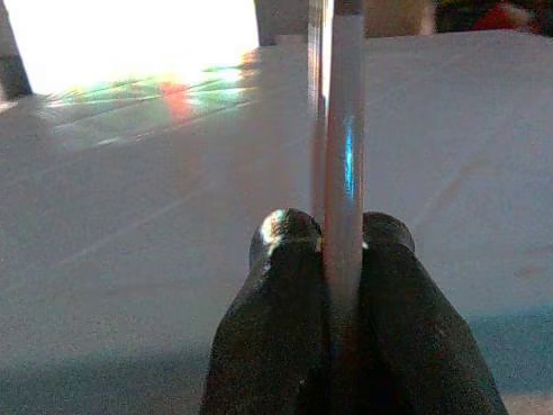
[request] Pixel x=479, y=41 or pixel x=424, y=205: which one is farther away from the camera?
[reply] Pixel x=479, y=41
[request] Would you say pixel x=518, y=134 lies more than 20 centimetres from where the camera is?
[reply] Yes
[request] what's the real distance pixel x=27, y=312 to pixel x=424, y=205
[reply] 21.1 centimetres
[request] Tell which is farther away: pixel x=159, y=254 or pixel x=469, y=149.
[reply] Pixel x=469, y=149
[request] What distance is pixel x=453, y=312 from the camera at?
[reply] 6.5 centimetres
[request] How far is pixel x=27, y=312 from me, looking through this camera?
[reply] 20.8 centimetres
[request] Kindly provide the distance between pixel x=518, y=134 and pixel x=159, y=254.
[reply] 29.7 centimetres
